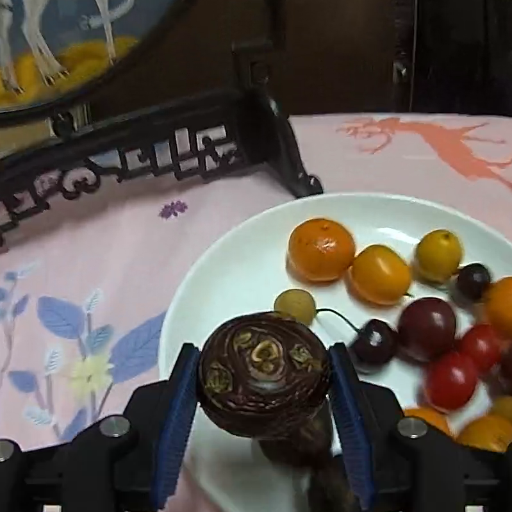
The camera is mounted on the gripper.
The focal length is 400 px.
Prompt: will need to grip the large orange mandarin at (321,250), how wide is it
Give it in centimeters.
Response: It's about 4.6 cm across.

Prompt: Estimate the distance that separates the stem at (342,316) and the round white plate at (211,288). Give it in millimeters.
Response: ~85 mm

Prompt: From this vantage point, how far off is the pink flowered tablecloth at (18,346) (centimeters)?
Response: Its depth is about 23.4 cm.

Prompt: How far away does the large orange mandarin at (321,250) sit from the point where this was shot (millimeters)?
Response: Roughly 251 mm from the viewpoint.

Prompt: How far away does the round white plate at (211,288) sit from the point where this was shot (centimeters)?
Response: I'd estimate 24.2 cm.

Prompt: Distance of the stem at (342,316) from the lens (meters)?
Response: It's about 0.244 m away.

